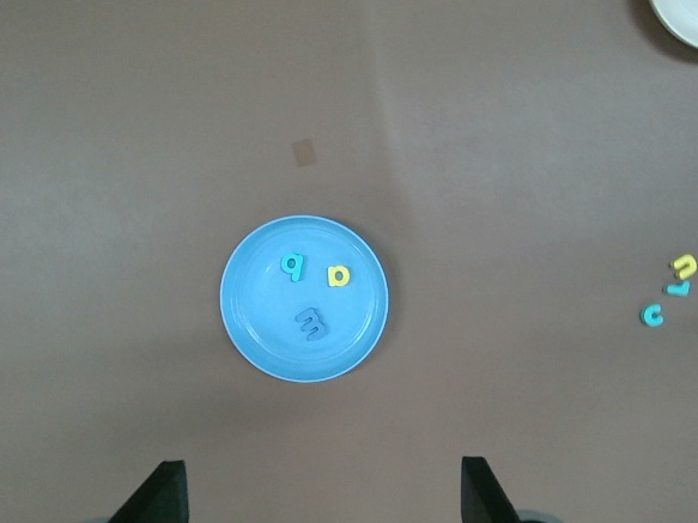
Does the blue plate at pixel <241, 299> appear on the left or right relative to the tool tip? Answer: Left.
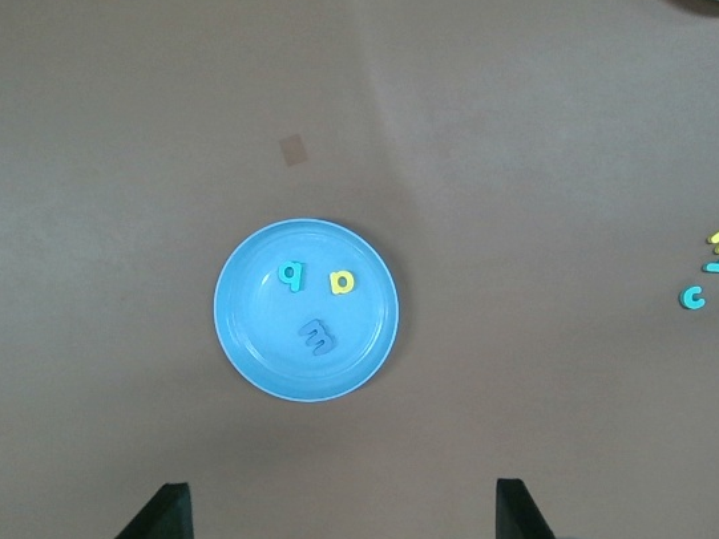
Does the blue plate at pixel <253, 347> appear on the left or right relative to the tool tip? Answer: Left.
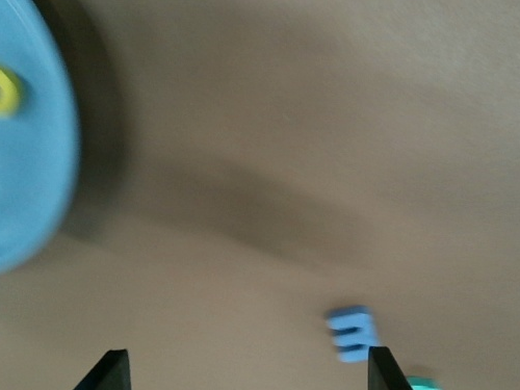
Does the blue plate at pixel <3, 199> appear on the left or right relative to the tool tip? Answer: Left.
